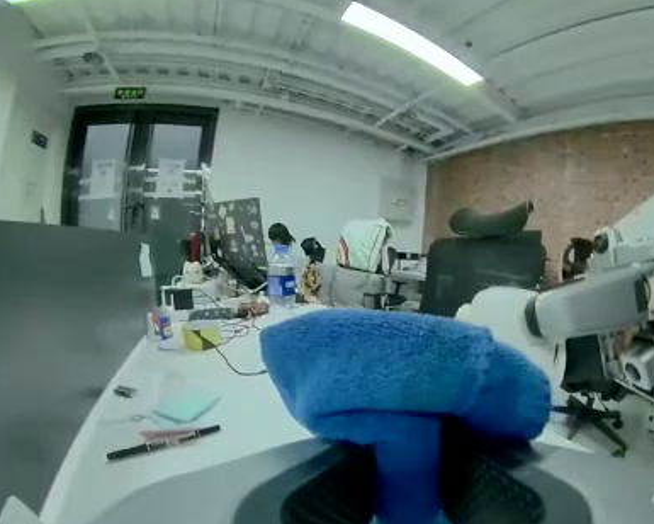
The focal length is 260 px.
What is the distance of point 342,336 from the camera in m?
0.07

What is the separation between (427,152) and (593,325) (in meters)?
4.43

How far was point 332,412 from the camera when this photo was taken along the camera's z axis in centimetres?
7.0

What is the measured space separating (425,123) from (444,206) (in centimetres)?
125.2

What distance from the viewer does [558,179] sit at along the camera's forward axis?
1999 millimetres

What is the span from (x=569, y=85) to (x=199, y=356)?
11.396 feet

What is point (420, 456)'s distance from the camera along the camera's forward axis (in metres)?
0.07

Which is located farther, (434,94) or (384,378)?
(434,94)

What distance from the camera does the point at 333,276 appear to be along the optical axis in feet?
6.72

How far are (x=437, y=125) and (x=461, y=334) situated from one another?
12.289 ft

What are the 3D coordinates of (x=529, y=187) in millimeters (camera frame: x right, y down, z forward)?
(2222, -946, 2332)

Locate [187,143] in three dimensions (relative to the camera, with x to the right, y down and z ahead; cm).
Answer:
(-174.0, -144.8, 307.5)

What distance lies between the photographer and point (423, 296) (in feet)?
3.37

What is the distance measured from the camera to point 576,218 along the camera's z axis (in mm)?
1790

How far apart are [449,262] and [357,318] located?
99.9 centimetres

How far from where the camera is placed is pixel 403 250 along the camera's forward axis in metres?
4.05

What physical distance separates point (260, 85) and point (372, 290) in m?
2.78

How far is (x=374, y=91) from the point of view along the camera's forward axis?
2.64 meters

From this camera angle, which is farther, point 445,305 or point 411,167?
point 411,167

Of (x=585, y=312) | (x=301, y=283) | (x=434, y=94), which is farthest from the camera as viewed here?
(x=434, y=94)

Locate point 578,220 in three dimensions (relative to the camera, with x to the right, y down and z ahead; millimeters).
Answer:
(2403, -525, 1773)

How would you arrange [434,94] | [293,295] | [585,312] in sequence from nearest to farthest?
[585,312], [293,295], [434,94]
